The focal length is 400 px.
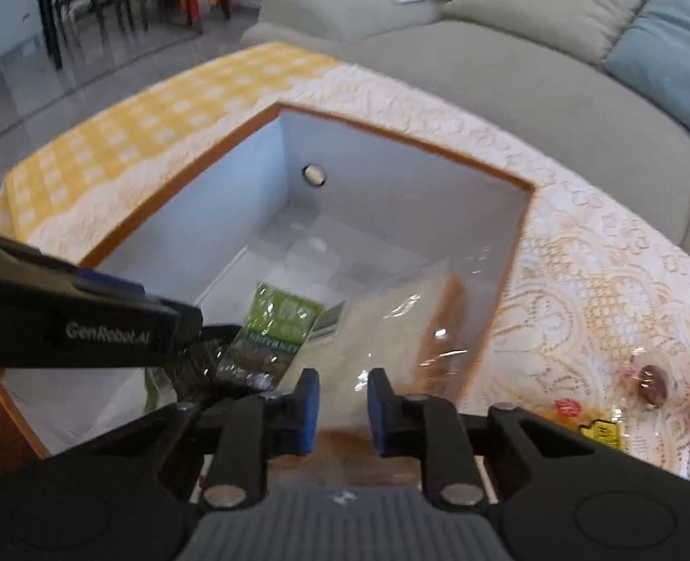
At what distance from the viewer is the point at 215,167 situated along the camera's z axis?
268 mm

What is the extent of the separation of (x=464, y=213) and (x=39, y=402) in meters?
0.31

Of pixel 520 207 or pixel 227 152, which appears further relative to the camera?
pixel 227 152

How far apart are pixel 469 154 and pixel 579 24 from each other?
581mm

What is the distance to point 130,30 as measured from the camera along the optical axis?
2224 millimetres

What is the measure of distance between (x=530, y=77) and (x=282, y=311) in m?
0.62

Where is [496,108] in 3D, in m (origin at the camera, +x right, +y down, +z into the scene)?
(0.222, -0.254, 0.532)

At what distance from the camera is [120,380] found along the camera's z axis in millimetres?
259

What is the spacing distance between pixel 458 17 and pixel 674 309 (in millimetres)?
832

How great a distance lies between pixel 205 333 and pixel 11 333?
0.19 m

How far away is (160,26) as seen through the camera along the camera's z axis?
2.17 m

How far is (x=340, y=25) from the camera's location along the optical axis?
2.381ft

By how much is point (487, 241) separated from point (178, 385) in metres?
0.24

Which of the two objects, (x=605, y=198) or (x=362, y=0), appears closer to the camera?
(x=605, y=198)

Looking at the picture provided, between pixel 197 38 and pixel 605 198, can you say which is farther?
pixel 197 38

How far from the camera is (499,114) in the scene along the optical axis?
52.3 cm

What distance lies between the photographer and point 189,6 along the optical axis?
1.93 m

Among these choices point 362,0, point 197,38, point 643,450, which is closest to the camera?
point 643,450

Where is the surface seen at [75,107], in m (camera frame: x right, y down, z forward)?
(-1.250, -0.806, 1.457)

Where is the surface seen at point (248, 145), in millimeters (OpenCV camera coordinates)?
(-73, -102, 289)

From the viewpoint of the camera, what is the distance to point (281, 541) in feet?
0.15

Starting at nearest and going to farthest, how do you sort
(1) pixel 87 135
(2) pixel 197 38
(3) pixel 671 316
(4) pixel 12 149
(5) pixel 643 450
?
1. (5) pixel 643 450
2. (3) pixel 671 316
3. (1) pixel 87 135
4. (4) pixel 12 149
5. (2) pixel 197 38

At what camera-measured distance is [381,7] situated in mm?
771
